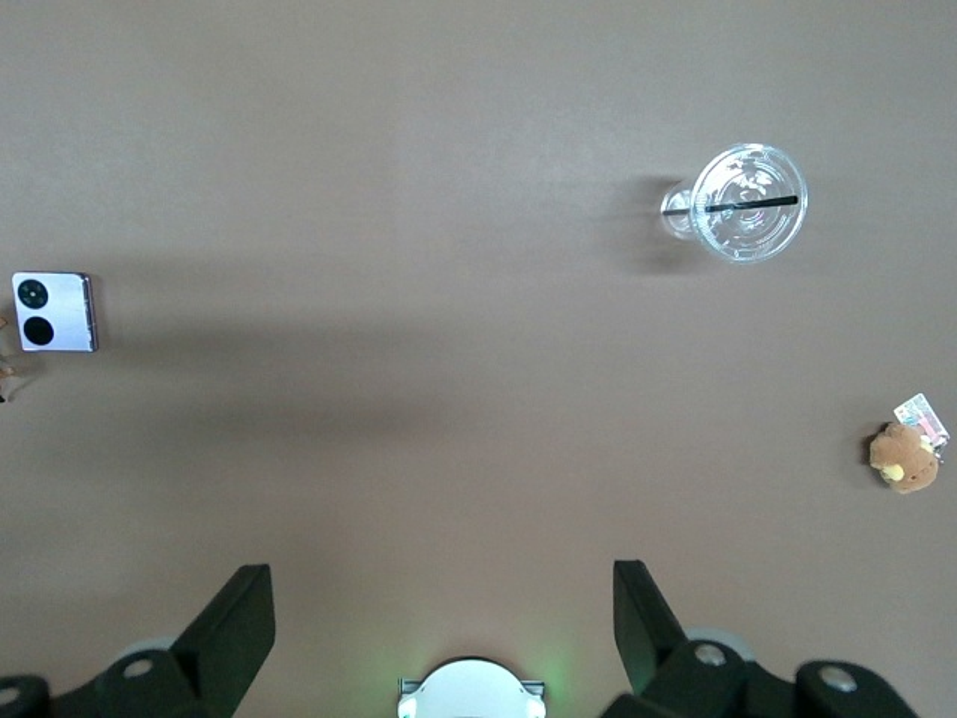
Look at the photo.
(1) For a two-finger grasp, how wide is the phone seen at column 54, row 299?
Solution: It's about 3.2 in across.
